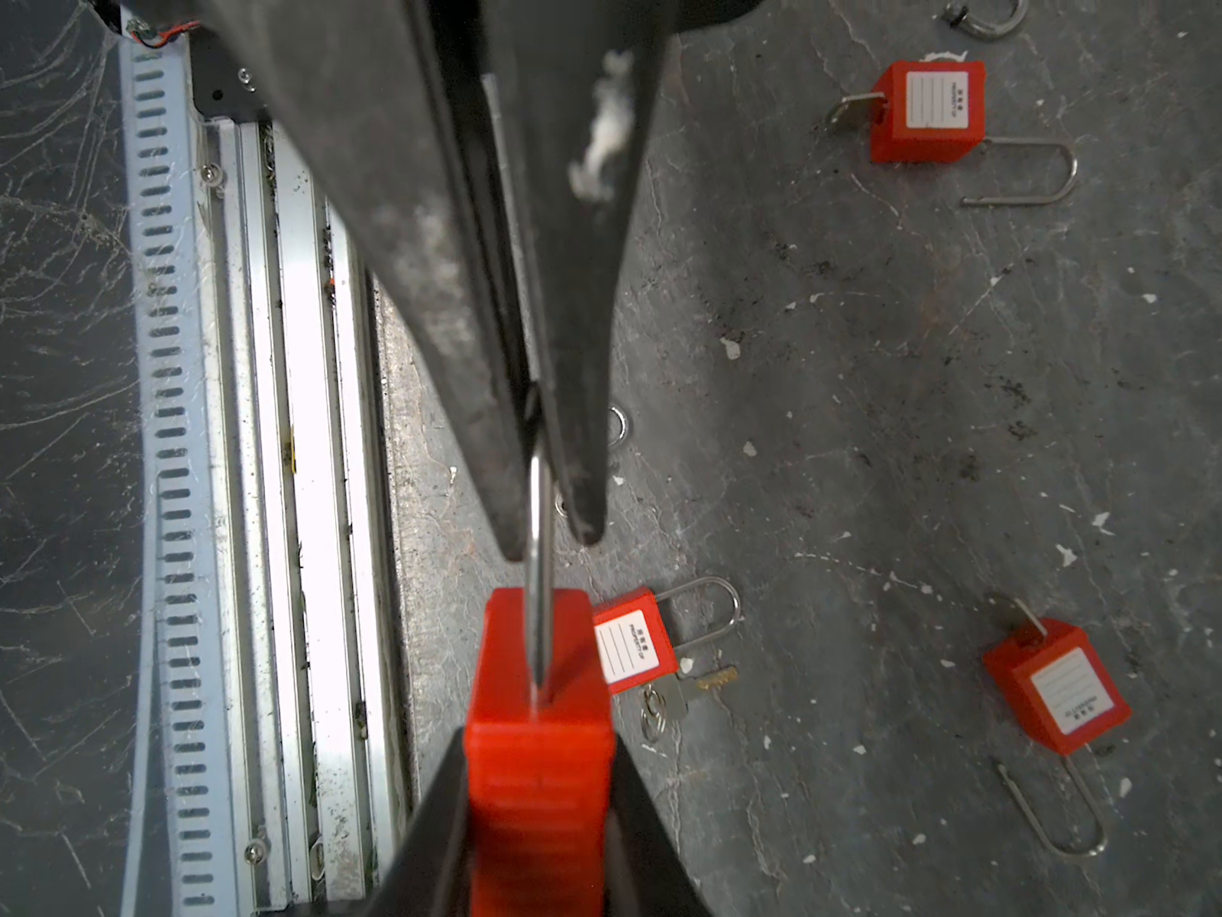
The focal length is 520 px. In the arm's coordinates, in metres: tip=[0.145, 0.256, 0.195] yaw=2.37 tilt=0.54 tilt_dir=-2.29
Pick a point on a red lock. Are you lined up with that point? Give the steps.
Red lock: pixel (1049, 673)
Where the gripper would land: (529, 753)
Offset right in the picture ≈ 0.243 m
Offset up in the picture ≈ -0.035 m (measured in the arm's xy plane; from this camera angle, the point appears above the landing spot)
Picture right, in the arm's axes = (cos(yaw), sin(yaw)) = (cos(2.37), sin(2.37)) = (-0.717, 0.697)
Picture up, in the arm's axes = (-sin(yaw), cos(yaw)) = (-0.697, -0.717)
Move = offset right · picture right + offset up · picture up = 0.243 · (-0.717, 0.697) + (-0.035) · (-0.697, -0.717) = (-0.150, 0.194) m
Goal = tip + move = (0.145, 0.256) + (-0.150, 0.194) = (-0.005, 0.450) m
Length of the move = √((-0.150)² + 0.194²) = 0.245 m
Lined up (within 0.02 m)? 0.245 ≥ 0.02, so no
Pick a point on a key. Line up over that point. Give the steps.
Key: pixel (672, 689)
Where the gripper would land: (529, 753)
Offset right in the picture ≈ 0.070 m
Offset up in the picture ≈ -0.052 m (measured in the arm's xy plane; from this camera angle, the point appears above the landing spot)
Picture right, in the arm's axes = (cos(yaw), sin(yaw)) = (cos(2.37), sin(2.37)) = (-0.717, 0.697)
Picture up, in the arm's axes = (-sin(yaw), cos(yaw)) = (-0.697, -0.717)
Move = offset right · picture right + offset up · picture up = 0.070 · (-0.717, 0.697) + (-0.052) · (-0.697, -0.717) = (-0.014, 0.086) m
Goal = tip + move = (0.145, 0.256) + (-0.014, 0.086) = (0.131, 0.342) m
Length of the move = √((-0.014)² + 0.086²) = 0.087 m
Lined up to begin with (within 0.02 m)? 0.087 ≥ 0.02, so no
